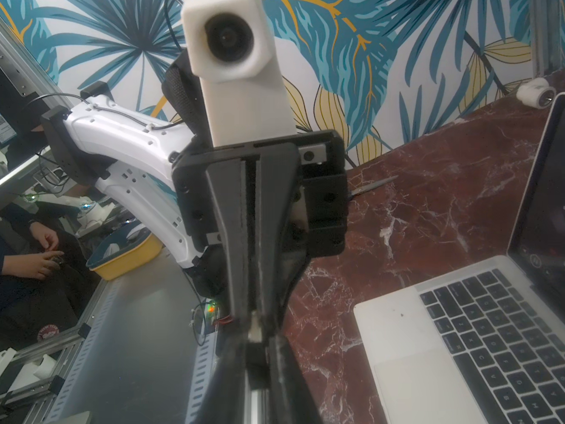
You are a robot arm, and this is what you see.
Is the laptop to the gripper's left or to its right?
right

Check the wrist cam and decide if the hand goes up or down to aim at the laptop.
down

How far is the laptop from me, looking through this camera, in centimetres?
30.6 centimeters

